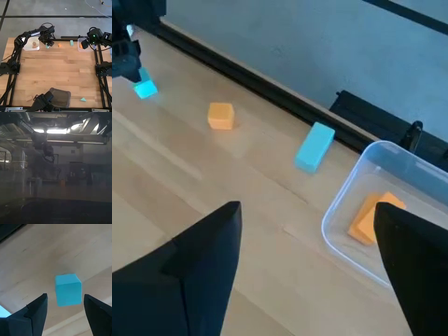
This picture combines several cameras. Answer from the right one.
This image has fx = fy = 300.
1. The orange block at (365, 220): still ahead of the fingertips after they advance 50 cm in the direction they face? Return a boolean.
false
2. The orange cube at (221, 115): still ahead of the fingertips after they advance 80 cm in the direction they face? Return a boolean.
false
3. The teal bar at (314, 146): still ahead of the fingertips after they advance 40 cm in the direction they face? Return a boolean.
false
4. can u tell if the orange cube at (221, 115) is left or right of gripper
left
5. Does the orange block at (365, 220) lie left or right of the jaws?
right
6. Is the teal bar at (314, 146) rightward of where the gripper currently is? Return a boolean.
true
